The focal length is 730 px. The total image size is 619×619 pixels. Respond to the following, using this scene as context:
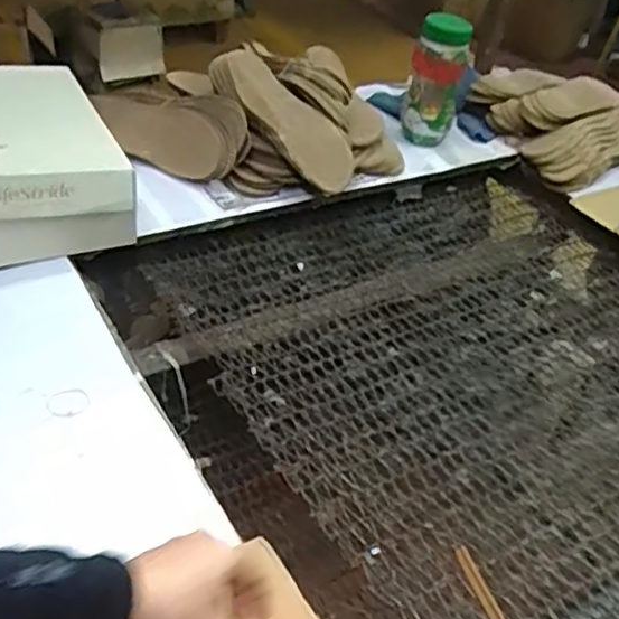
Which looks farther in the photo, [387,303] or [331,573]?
[387,303]

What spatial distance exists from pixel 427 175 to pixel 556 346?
0.370 meters

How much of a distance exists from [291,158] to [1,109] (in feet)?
1.263

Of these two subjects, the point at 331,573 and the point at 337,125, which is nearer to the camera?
the point at 331,573

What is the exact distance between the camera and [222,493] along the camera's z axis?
0.977 meters

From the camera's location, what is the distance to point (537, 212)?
1211mm

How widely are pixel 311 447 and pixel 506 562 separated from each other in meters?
0.220

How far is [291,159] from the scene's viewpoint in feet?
3.419

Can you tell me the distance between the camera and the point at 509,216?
1195 mm

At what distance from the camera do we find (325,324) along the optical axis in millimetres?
937

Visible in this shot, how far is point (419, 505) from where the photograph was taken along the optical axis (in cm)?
71.6

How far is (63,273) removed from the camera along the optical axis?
86.9cm

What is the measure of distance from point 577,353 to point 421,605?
44.6cm

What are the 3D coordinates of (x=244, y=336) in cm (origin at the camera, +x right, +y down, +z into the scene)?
(-8.1, 3.3, 90.3)

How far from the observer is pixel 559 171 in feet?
3.990

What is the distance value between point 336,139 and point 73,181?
398 mm

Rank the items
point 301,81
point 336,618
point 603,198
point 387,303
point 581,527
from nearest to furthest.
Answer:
point 581,527 < point 336,618 < point 387,303 < point 301,81 < point 603,198

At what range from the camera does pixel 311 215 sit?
111.3 centimetres

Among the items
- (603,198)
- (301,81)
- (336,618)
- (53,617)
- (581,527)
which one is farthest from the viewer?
(603,198)

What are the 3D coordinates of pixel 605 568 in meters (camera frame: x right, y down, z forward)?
(0.275, 0.241, 0.674)

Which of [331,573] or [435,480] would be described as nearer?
[435,480]

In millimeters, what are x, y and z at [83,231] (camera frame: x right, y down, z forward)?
(-275, -95, 883)

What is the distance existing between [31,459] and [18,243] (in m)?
0.291
